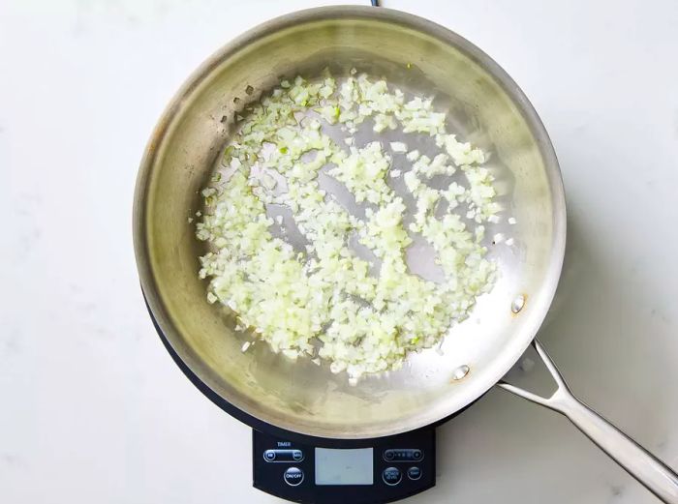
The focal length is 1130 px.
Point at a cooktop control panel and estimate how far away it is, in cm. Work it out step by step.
Pixel: (345, 469)
Edges: (254, 471), (434, 467)
Apparent size = sqrt((434 - 254)^2 + (471 - 467)^2) = 180 px
Physical size: about 13.4 cm
Distance = focal length * physical size / apparent size = 1130 * 13.4 / 180 = 84.1 cm
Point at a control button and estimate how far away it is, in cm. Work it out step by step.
Pixel: (403, 455)
Edges: (384, 455), (422, 455)
Apparent size = 422 - 384 = 38 px
Physical size: about 2.9 cm
Distance = focal length * physical size / apparent size = 1130 * 2.9 / 38 = 86.2 cm
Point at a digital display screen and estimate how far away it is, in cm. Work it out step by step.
Pixel: (344, 466)
Edges: (316, 466), (371, 466)
Apparent size = 371 - 316 = 55 px
Physical size: about 4.1 cm
Distance = focal length * physical size / apparent size = 1130 * 4.1 / 55 = 84.2 cm
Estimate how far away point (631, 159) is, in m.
0.865
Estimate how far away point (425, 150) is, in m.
0.877
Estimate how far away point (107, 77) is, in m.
0.856
